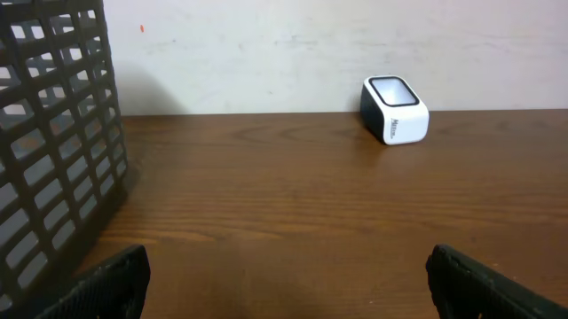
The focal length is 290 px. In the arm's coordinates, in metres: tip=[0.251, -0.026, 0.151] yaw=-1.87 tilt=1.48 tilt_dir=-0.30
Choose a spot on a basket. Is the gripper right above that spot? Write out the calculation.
Basket: pixel (62, 141)
Going straight down, the gripper lands: below the image
Offset right in the image ≈ -0.186 m
Offset up in the image ≈ 0.145 m
Image right, in the arm's axes = (cos(yaw), sin(yaw)) = (cos(-1.87), sin(-1.87)) = (-0.295, -0.956)
Image up, in the arm's axes = (-sin(yaw), cos(yaw)) = (0.956, -0.295)
Move = offset right * image right + offset up * image up = -0.186 * (-0.295, -0.956) + 0.145 * (0.956, -0.295) = (0.193, 0.135) m
New position = tip + move = (0.251, -0.026) + (0.193, 0.135) = (0.444, 0.109) m
Distance to move = sqrt(0.193^2 + 0.135^2) = 0.236 m
Lined up (within 0.02 m)? 0.236 >= 0.02, so no
